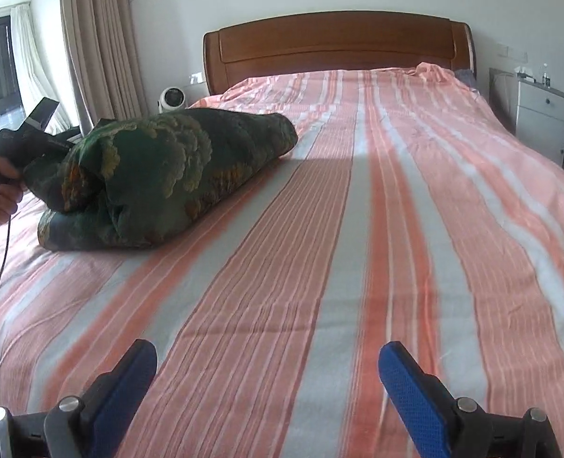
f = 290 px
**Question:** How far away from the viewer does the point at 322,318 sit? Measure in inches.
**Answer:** 7

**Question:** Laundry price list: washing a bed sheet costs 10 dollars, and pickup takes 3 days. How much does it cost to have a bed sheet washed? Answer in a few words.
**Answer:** 10 dollars

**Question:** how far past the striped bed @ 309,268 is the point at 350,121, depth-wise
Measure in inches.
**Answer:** 22

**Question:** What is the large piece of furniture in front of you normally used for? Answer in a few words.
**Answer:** Sleeping or resting on

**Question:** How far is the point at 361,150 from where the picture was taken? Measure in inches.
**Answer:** 19

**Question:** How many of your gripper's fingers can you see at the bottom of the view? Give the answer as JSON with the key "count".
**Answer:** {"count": 2}

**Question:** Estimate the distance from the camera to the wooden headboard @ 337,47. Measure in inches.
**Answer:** 62

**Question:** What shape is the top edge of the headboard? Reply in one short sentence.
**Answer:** The top edge of the headboard is a gentle, wide curve.

